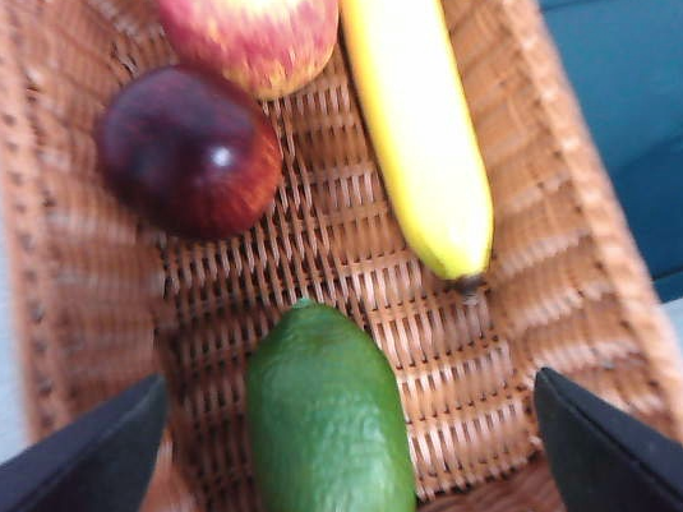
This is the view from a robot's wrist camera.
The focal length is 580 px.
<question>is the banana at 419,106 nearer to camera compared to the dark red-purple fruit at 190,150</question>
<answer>Nope</answer>
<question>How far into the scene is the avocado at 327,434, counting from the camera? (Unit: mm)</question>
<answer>175 millimetres</answer>
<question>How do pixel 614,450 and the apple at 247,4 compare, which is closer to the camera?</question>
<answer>Pixel 614,450</answer>
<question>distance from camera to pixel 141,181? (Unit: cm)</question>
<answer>19.7 centimetres</answer>
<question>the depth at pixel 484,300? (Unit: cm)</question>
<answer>24.3 centimetres</answer>
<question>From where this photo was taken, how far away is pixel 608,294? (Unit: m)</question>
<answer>0.194 metres</answer>
